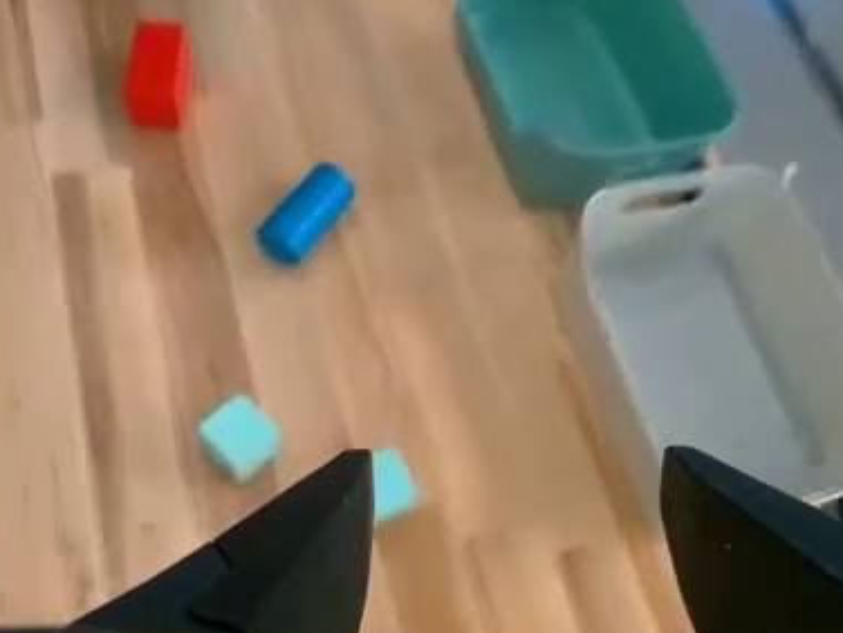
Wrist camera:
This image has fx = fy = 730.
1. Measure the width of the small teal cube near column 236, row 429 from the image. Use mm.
Somewhere near 33mm.
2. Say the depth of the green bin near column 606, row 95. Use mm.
545mm.
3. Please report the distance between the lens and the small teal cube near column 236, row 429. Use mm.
364mm from the camera.
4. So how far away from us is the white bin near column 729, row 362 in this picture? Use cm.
About 47.6cm from the camera.
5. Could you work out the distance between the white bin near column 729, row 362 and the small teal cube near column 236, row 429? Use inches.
It's about 12.3in.
